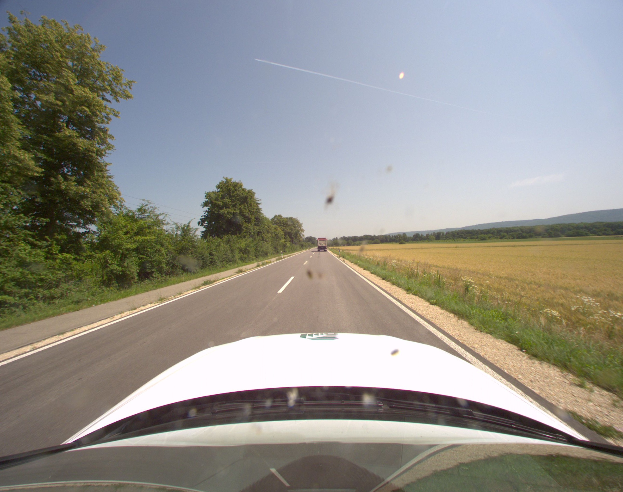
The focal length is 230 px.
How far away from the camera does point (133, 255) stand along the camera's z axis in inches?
465

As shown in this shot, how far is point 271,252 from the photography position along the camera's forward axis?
41.1m

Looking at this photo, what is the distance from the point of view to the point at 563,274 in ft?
33.0

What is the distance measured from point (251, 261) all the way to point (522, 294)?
2618 centimetres

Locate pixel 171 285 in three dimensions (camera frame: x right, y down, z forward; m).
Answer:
(-7.91, 2.21, 12.81)

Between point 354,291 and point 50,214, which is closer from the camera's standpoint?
point 354,291

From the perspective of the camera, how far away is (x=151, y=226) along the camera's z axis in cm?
1448

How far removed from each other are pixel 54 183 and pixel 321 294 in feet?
42.1

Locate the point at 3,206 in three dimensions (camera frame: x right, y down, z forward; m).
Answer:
(-11.26, -1.35, 8.40)

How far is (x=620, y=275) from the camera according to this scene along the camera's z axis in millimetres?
9070

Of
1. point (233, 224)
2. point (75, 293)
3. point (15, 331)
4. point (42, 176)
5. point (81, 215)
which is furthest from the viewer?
point (233, 224)

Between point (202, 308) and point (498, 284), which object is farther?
point (498, 284)

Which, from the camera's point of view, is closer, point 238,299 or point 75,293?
point 238,299

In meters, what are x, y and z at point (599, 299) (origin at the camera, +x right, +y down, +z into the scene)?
(7.03, 1.33, 5.77)

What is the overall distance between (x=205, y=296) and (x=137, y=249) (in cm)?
764

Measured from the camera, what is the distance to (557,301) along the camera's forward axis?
19.8 feet

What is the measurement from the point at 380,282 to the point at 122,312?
904 cm

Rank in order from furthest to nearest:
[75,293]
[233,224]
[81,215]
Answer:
[233,224], [81,215], [75,293]

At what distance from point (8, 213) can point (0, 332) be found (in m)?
5.45

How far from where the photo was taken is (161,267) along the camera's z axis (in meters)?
14.1

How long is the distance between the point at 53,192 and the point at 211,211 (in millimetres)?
20492

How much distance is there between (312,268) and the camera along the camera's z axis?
637 inches

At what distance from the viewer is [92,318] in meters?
6.61
